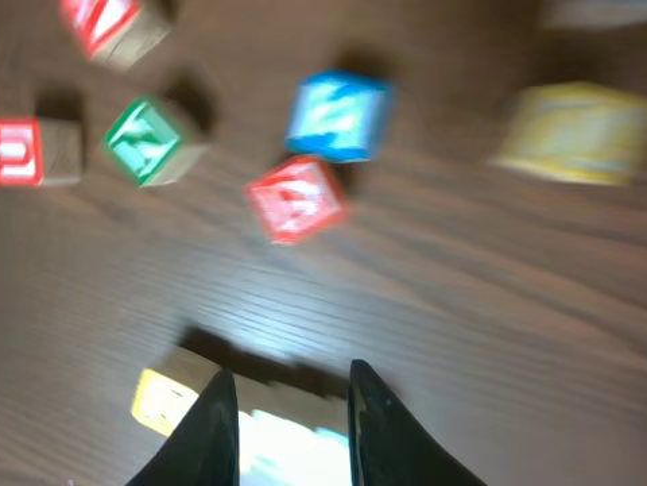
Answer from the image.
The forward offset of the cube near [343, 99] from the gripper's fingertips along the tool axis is eleven centimetres.
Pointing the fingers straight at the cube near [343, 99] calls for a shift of two centimetres to the right and five centimetres up.
